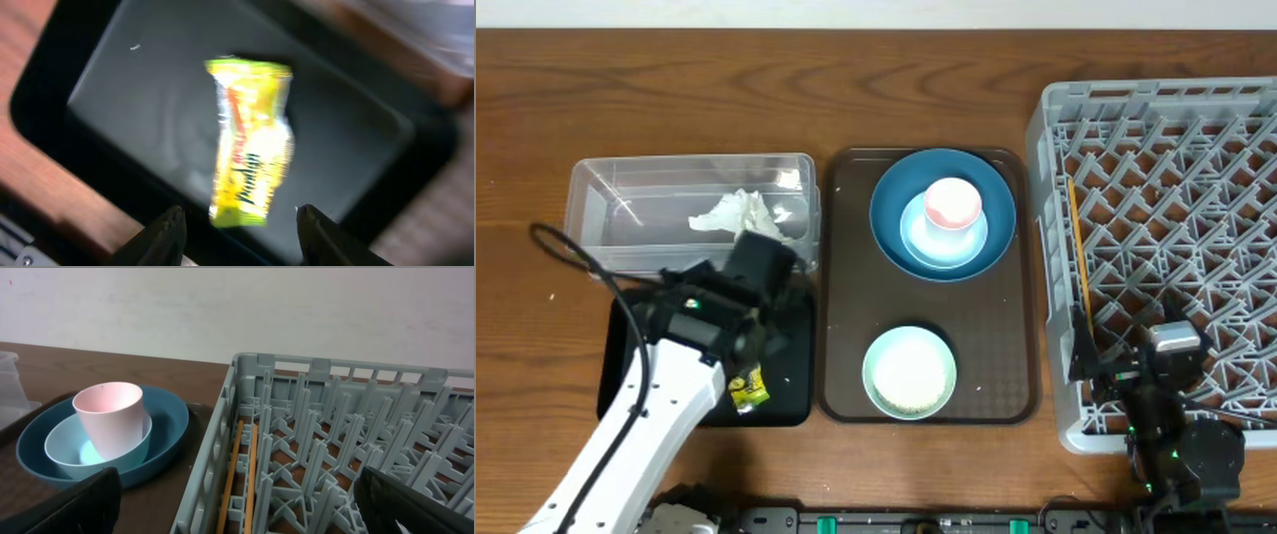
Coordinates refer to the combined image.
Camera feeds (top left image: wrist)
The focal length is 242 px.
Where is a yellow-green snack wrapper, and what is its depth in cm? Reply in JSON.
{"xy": [250, 151], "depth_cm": 19.0}
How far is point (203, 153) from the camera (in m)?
0.203
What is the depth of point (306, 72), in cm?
18.4
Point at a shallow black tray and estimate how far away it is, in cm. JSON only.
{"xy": [111, 96], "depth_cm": 20.6}
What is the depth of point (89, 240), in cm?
22.8
